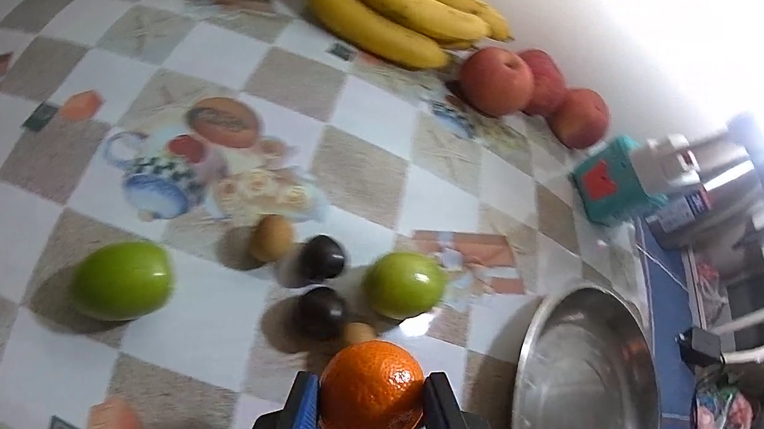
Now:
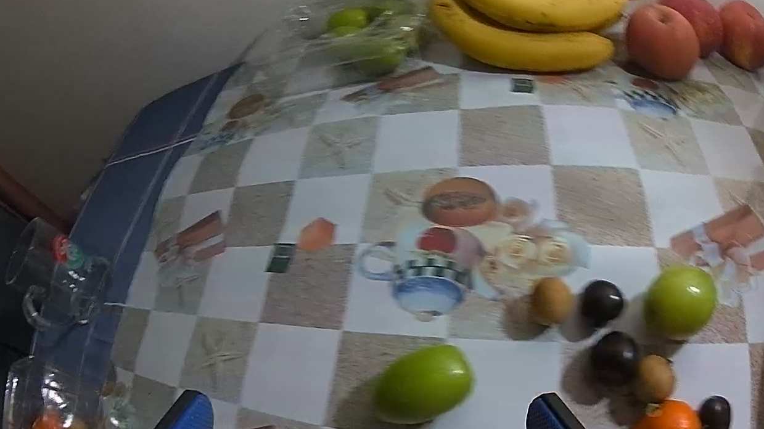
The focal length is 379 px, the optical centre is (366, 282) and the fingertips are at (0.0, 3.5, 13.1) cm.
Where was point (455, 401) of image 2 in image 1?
[149, 307]
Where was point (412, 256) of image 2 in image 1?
[157, 154]
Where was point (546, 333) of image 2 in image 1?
[259, 269]
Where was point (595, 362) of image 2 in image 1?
[301, 311]
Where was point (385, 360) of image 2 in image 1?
[95, 247]
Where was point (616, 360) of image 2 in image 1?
[323, 315]
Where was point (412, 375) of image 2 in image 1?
[113, 267]
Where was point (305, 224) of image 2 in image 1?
[78, 91]
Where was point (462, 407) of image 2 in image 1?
[156, 316]
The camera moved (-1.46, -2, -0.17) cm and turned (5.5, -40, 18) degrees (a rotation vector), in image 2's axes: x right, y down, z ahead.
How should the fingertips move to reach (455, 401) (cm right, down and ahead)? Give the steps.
Match in image 1: (149, 307)
Lens distortion: large, but it has little effect on this depth
With the camera's turn undone = (149, 307) rotated by (-5.5, 40, -18) degrees = (451, 360)
Shift in y = 360 − 401 = -41 px
Pixels from centre = 360 − 282 = 78 px
Depth = (focal length × move down − pixels from centre × move ahead) ÷ shift = (379 × (-2) − 78 × (-0.17)) ÷ (-41) = (-758 − (-13.26)) ÷ (-41) = -744.74 ÷ (-41) = 18.2 cm
Right of the camera ≈ 4.5 cm
Down from the camera ≈ 6.0 cm
Offset = (right, down, depth) − fingertips = (4.5, 6.0, 18.2) − (0.0, 3.5, 13.1) = (4.5, 2.5, 5.1) cm
Would the fingertips close on that exact spot? no
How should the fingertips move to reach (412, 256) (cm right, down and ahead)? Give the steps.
Match in image 1: (157, 154)
Lens distortion: too large to triangulate
Depth ≈ 24.3 cm
Right of the camera = (x − centre x) × depth ÷ focal length = (412 − 366) × 24.3 ÷ 379 = 2.9 cm
Down from the camera = (y − centre y) × depth ÷ focal length = (256 − 282) × 24.3 ÷ 379 = -1.7 cm
Offset = (right, down, depth) − fingertips = (2.9, -1.7, 24.3) − (0.0, 3.5, 13.1) = (2.9, -5.2, 11.2) cm
Would the fingertips close on that exact spot? no
